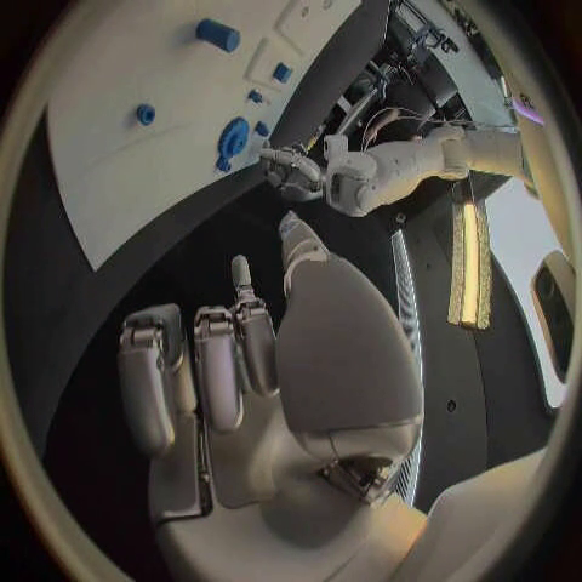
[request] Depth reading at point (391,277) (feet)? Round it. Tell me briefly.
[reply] 6ft, roughly.
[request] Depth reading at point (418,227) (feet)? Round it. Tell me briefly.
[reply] 6ft, roughly.
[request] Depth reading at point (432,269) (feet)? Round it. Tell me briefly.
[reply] 5ft, roughly.
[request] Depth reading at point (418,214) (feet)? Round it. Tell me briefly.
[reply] 7ft, roughly.
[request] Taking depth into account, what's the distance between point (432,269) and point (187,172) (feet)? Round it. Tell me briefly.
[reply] Just about 7ft.
